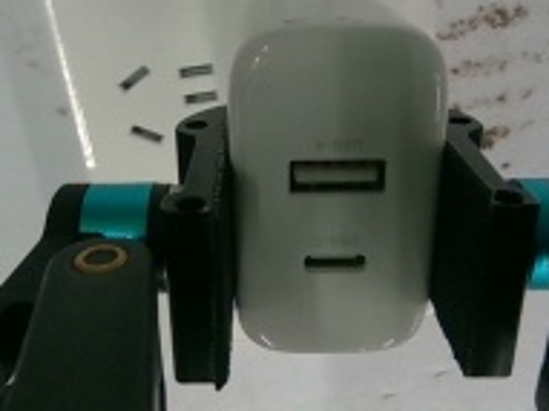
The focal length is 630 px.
- the depth at the white USB charger located at [337, 191]? [cm]
= 9.3
- What distance is the spot at [257, 363] from the camera at? [cm]
= 21.2
- If you stretched a string from the spot at [421, 73] straight to the spot at [257, 363], how long would it be? [cm]
= 14.6
- Which one is farther, camera-wise: the spot at [418, 219] or the spot at [349, 383]?
= spot at [349, 383]
- From the white USB charger located at [337, 191], how far is the spot at [418, 219]? [cm]
= 1.3
- Pick the farther one: the spot at [421, 73] or the spot at [469, 47].
= spot at [469, 47]
- Work out how far the spot at [188, 254] is from the camera's viewpoint. [cm]
= 8.2
